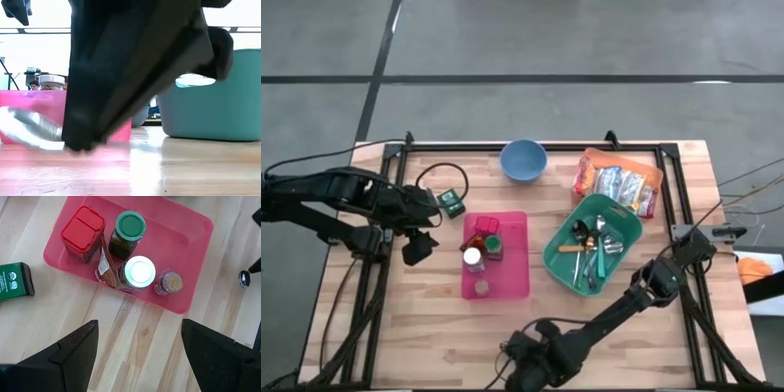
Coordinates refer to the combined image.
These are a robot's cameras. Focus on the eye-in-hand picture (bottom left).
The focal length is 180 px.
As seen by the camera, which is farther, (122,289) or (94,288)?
(94,288)

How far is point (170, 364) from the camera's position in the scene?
0.362m

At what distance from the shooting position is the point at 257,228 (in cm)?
42.8

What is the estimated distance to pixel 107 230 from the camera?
0.350m

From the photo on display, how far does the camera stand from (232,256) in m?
0.408

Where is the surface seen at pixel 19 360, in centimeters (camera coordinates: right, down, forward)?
(-19.8, 11.8, 30.3)

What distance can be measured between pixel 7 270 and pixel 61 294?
0.310 feet

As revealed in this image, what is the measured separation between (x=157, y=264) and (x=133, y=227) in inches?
5.32

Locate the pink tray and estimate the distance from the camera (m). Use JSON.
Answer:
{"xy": [188, 233], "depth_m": 0.377}

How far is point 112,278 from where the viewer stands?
9.77 inches

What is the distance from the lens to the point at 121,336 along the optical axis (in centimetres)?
34.3

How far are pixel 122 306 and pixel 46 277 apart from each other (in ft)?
0.504

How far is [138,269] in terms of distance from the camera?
246 mm

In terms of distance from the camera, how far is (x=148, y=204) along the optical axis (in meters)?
0.339

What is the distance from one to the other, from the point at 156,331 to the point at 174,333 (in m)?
0.040

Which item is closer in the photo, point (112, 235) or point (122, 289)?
point (112, 235)

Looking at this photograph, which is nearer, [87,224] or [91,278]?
[87,224]

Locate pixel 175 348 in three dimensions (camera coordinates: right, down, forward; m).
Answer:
(0.092, 0.112, 0.366)
